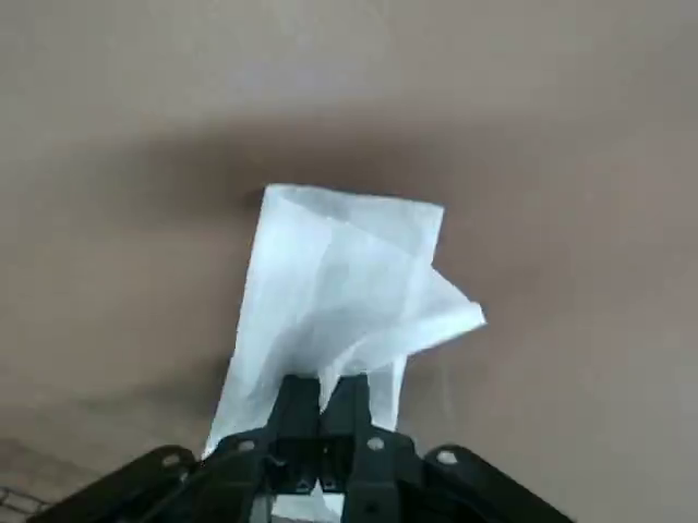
Please compute the straight-line distance between the surface at (29, 244) and the surface at (546, 331).
19.3 centimetres

What's the 3D distance the surface at (591, 479) to the surface at (170, 130)?
24.1 centimetres

Does the surface at (591, 479) lie beyond 12 centimetres of the camera? Write 1 for yes and 0 for no.
1

Depth to the surface at (546, 331), please.
17.0 centimetres

quick check: the surface at (165, 293) or the surface at (170, 130) closer to cam?
the surface at (170, 130)

how far is it the surface at (12, 299) to the surface at (405, 101)
15.2 centimetres

